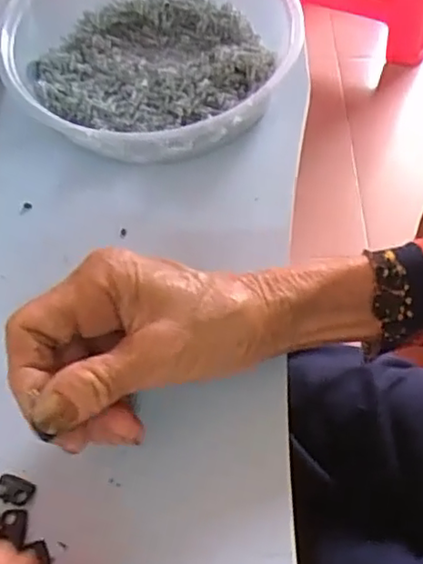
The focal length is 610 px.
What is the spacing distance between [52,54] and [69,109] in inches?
2.03

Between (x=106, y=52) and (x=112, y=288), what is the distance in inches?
9.32

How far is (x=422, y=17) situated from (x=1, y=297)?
4.823 ft

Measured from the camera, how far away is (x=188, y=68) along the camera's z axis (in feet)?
1.39

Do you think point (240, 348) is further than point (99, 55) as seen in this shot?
No

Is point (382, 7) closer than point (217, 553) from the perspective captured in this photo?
No

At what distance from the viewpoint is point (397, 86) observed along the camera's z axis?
1557 millimetres

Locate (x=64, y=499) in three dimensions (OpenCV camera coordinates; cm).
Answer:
(-6.8, 10.2, 28.5)

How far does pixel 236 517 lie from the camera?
27.3cm

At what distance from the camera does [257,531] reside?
0.27 metres

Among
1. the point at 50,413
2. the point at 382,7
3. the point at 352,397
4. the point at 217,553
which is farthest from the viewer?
the point at 382,7

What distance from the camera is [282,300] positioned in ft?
0.90

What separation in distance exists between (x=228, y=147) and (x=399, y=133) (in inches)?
51.28

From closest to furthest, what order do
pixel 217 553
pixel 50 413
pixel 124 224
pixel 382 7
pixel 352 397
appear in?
1. pixel 50 413
2. pixel 217 553
3. pixel 124 224
4. pixel 352 397
5. pixel 382 7

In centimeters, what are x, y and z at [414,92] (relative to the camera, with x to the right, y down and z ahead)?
(52.5, -48.9, 157.6)

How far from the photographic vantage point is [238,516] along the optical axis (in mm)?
273

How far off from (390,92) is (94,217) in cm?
136.9

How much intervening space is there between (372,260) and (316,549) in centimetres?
22.9

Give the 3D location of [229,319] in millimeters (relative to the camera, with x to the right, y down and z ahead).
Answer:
(8, 16, 260)

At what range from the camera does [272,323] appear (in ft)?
0.90

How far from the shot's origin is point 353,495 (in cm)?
41.5

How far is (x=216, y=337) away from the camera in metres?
0.26

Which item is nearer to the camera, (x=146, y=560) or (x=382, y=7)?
(x=146, y=560)
